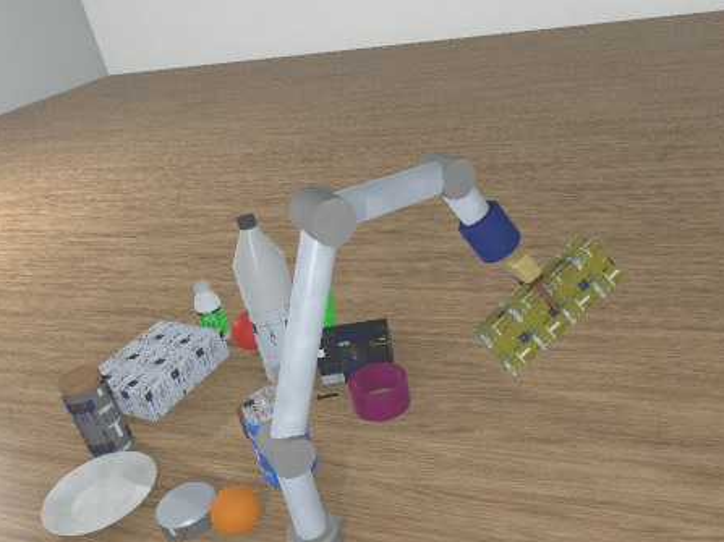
Prompt: Is the box at (162, 368) more distant from the camera than 2100 mm? Return JSON.
Response: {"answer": false}

Prompt: Of the two, the spot at pixel (112, 487) and the spot at pixel (353, 317), which is closest to the camera? Return JSON.
Response: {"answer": "spot at pixel (112, 487)"}

Prompt: In the actual world, the box at (162, 368) is how far from the spot at pixel (345, 381) in mm? Return JSON.
Response: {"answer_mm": 336}

Prompt: Estimate how far from the lens the bottle at (263, 290) is. Use mm. Return JSON.
Response: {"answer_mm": 1111}

Prompt: Say which is nearer to the lens: the spot at pixel (413, 453) or the spot at pixel (268, 314). Return JSON.
Response: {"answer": "spot at pixel (413, 453)"}

